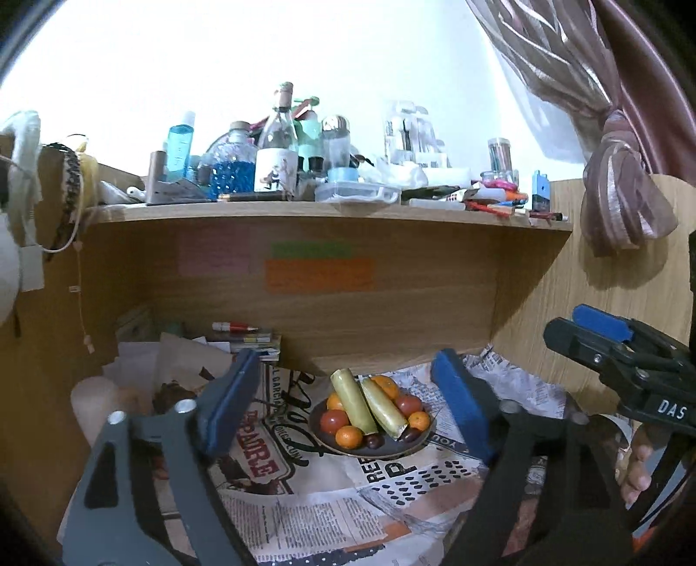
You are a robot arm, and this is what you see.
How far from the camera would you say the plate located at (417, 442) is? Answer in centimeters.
32 centimeters.
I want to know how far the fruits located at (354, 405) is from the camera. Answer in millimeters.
365 millimeters.
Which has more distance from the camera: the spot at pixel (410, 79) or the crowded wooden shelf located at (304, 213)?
The spot at pixel (410, 79).
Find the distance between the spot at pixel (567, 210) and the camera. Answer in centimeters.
35 centimeters.
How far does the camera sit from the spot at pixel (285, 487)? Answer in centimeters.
26 centimeters.
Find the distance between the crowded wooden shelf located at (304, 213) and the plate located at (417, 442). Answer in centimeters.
34 centimeters.
